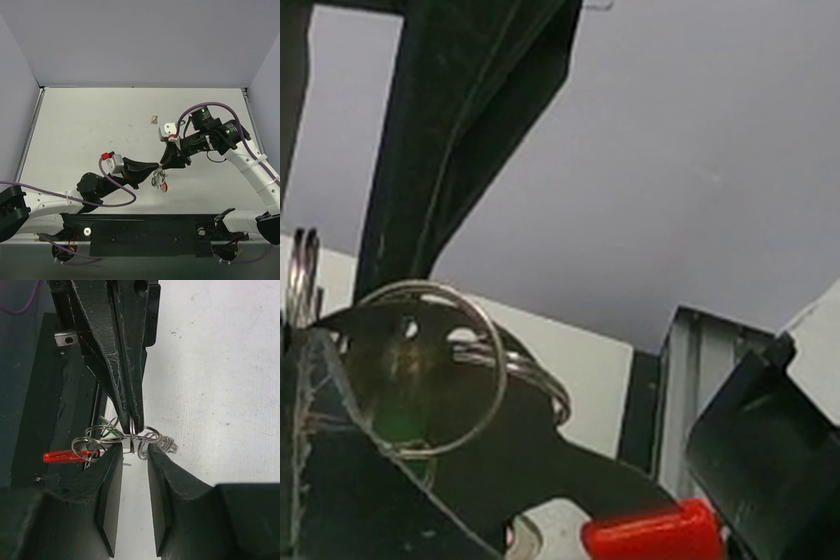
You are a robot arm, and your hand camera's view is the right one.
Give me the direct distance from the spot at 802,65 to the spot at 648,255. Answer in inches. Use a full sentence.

The spot at 802,65 and the spot at 648,255 are 6.1 in apart.

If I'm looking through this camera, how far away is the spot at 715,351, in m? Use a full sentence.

In this image, the depth of the spot at 715,351 is roughly 0.753 m.

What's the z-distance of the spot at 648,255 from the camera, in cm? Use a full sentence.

Seen from the camera, the spot at 648,255 lies at a depth of 75.2 cm.

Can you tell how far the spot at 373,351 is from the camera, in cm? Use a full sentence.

Looking through the camera, the spot at 373,351 is about 15.3 cm away.

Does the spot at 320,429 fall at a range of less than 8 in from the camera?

yep

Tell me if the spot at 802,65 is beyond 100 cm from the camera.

nope

